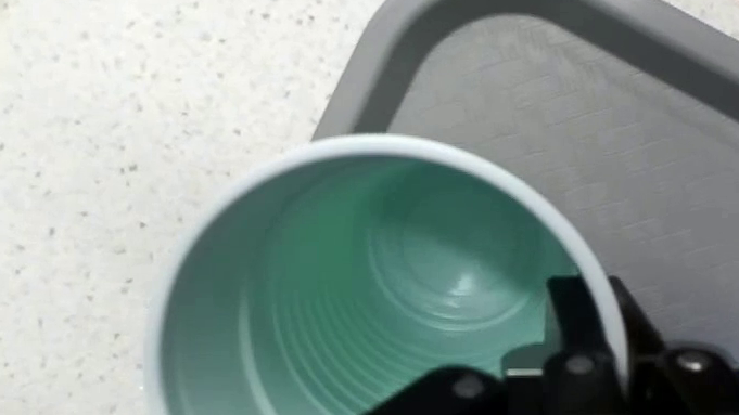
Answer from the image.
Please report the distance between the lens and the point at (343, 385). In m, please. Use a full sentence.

From the viewpoint of this photo, the point at (343, 385) is 0.220 m away.

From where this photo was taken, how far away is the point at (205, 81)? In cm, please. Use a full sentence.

In camera coordinates, the point at (205, 81) has a depth of 29.8 cm.

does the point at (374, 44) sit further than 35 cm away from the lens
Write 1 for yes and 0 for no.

0

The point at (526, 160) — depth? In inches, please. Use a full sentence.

The estimated depth of the point at (526, 160) from the camera is 10.9 in.

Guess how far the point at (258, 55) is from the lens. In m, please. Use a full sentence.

Looking through the camera, the point at (258, 55) is about 0.293 m away.

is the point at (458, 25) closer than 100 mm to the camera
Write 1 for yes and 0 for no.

0

